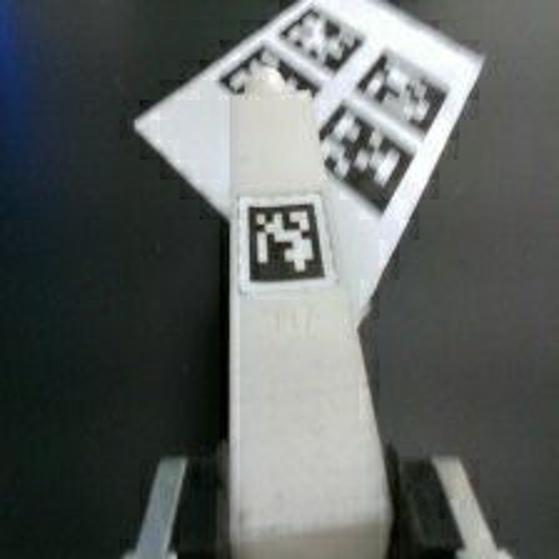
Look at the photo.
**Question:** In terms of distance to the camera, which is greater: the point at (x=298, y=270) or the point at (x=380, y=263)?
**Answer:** The more distant is the point at (x=380, y=263).

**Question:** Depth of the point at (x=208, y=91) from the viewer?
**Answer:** The camera is 23.3 centimetres from the point at (x=208, y=91).

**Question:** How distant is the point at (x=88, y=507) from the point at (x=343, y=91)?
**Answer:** My estimate is 19.5 centimetres.

